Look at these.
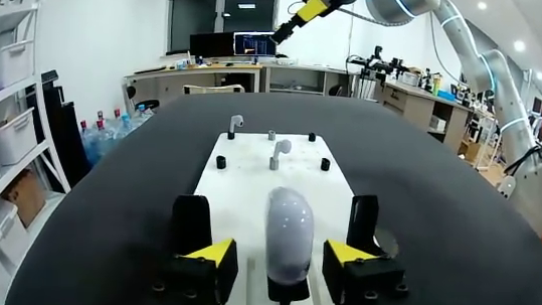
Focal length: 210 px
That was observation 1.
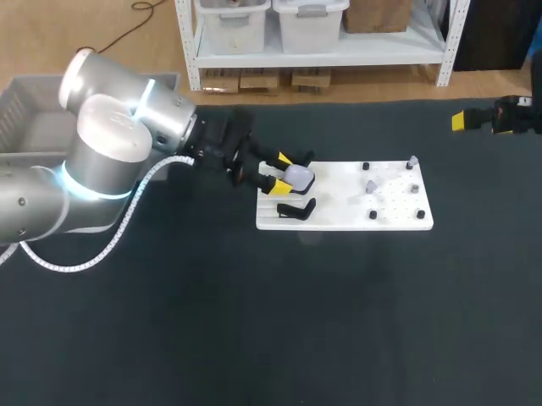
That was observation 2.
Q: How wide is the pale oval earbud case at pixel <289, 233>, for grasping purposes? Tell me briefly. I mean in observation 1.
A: Just about 1 in.
